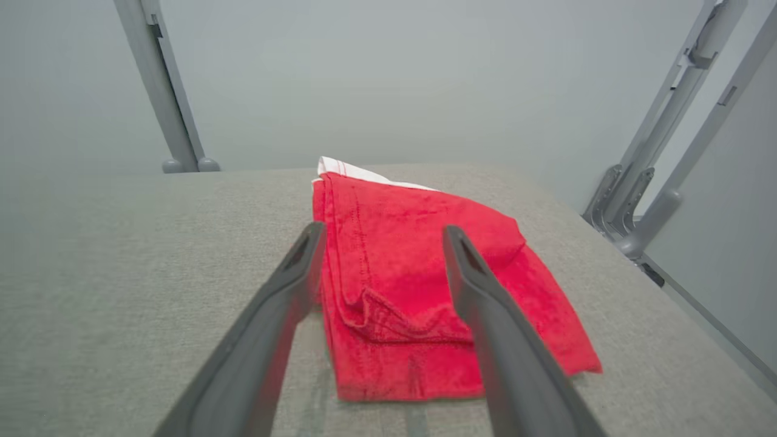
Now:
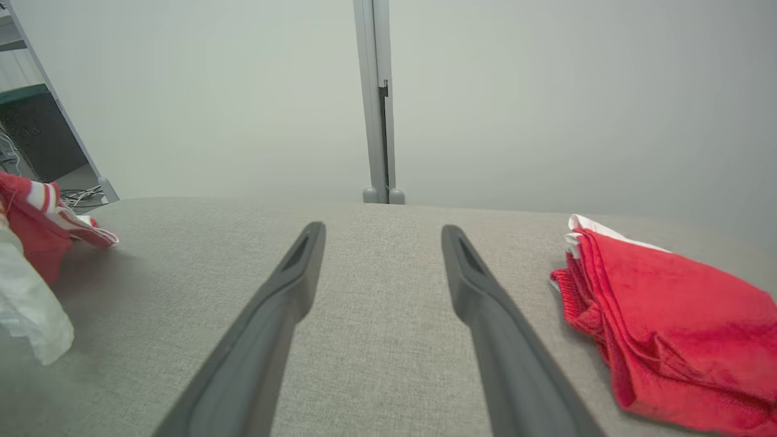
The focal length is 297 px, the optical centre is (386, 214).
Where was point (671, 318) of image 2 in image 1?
[401, 265]
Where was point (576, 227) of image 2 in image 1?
[323, 171]
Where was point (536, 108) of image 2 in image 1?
[346, 53]
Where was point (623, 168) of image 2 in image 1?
[438, 118]
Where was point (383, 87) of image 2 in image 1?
[154, 25]
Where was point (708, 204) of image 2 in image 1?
[512, 149]
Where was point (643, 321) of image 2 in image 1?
[366, 275]
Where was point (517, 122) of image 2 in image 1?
[328, 70]
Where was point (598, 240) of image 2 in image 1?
[336, 184]
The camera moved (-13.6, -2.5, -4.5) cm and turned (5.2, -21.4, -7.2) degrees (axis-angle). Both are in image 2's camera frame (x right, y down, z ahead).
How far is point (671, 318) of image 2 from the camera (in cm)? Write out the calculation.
Same point in image 1: (401, 265)
Lens distortion: too large to triangulate
Estimated depth ~ 19.9 cm
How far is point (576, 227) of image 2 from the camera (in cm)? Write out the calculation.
Same point in image 1: (323, 171)
Lens distortion: small
Corrected for the turn = (323, 171) rotated by (-5.2, 21.4, 7.2) degrees = (439, 198)
Shift in x = 439 - 576 = -137 px
Pixels from centre = 439 - 386 = 53 px
Depth = (focal length * move right - pixels from centre * move ahead) / shift = (297 * (-13.6) - 53 * (-4.5)) / (-137) = (-4039.2 - (-238.5)) / (-137) = -3800.7 / (-137) = 27.7 cm
